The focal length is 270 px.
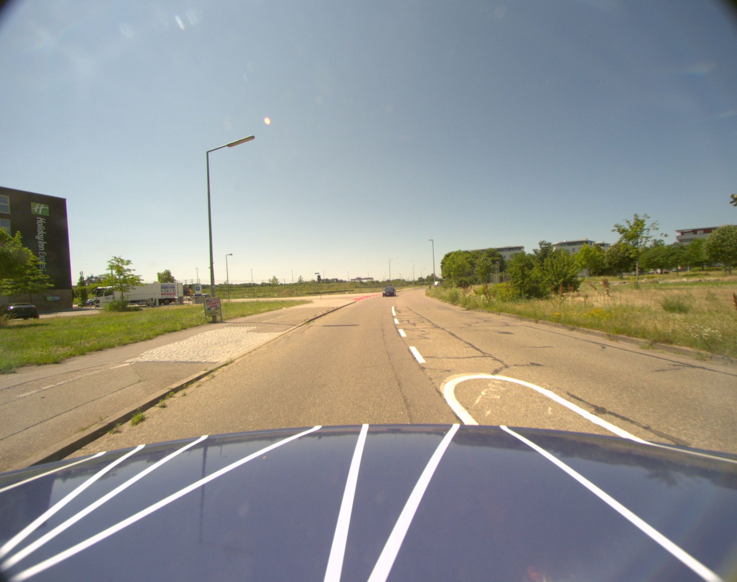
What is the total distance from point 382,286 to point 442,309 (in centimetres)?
5736

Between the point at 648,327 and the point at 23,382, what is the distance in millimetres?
14414

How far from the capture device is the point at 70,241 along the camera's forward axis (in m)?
39.1

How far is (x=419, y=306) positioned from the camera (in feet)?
67.6

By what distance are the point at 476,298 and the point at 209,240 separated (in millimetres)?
17082

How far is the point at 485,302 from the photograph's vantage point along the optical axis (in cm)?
1483

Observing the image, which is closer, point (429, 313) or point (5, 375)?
point (5, 375)

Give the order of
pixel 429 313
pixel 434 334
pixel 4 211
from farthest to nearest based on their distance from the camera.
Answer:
pixel 4 211, pixel 429 313, pixel 434 334

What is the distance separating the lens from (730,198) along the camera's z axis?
35.8ft

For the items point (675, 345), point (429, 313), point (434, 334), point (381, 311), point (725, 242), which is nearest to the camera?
point (675, 345)

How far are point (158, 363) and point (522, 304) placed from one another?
49.5 feet

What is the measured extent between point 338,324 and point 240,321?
5811 mm

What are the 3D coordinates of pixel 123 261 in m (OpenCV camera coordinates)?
(-25.71, -3.11, 27.92)

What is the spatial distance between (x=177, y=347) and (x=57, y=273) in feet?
159

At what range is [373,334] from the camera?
381 inches

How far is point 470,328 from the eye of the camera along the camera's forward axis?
10305mm

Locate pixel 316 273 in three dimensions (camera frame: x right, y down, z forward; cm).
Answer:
(-742, -251, 3835)

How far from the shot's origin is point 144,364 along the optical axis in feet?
20.0

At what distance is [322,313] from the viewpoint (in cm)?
1661

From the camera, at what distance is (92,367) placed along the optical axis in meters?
6.05

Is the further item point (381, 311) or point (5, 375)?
point (381, 311)

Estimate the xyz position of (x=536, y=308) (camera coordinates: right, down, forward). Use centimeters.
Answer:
(805, 85, 1295)

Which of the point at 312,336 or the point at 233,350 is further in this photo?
the point at 312,336
